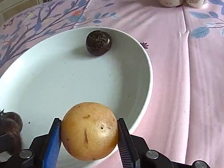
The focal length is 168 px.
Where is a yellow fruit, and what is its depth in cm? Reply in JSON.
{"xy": [89, 134], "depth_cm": 9.8}
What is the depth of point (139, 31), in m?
0.296
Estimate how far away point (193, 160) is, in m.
0.129
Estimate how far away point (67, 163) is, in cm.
16.2
